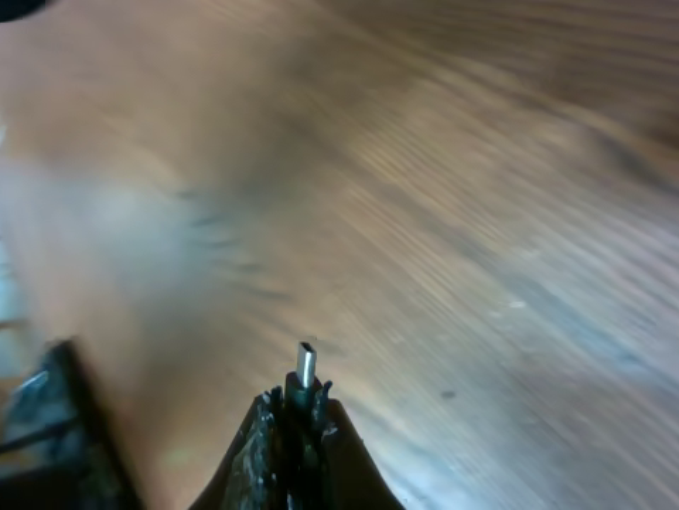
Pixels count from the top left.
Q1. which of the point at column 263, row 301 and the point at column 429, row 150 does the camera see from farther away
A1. The point at column 263, row 301

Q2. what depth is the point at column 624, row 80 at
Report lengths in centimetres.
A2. 19.6 centimeters

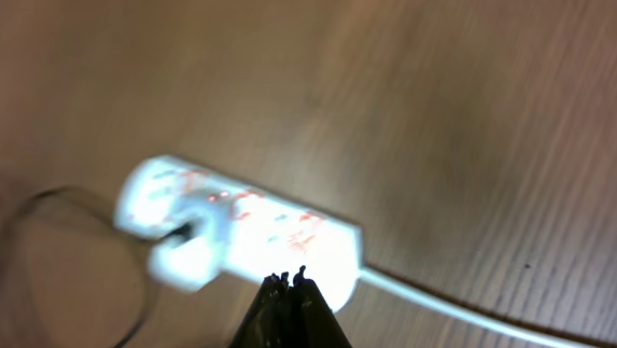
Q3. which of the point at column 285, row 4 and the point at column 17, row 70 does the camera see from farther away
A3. The point at column 17, row 70

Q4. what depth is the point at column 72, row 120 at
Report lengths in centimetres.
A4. 33.8 centimeters

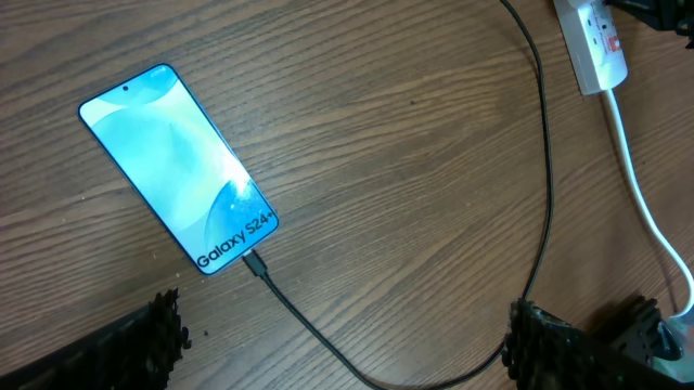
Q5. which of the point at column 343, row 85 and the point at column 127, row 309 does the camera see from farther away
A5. The point at column 343, row 85

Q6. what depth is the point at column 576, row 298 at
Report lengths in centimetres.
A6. 43.6 centimeters

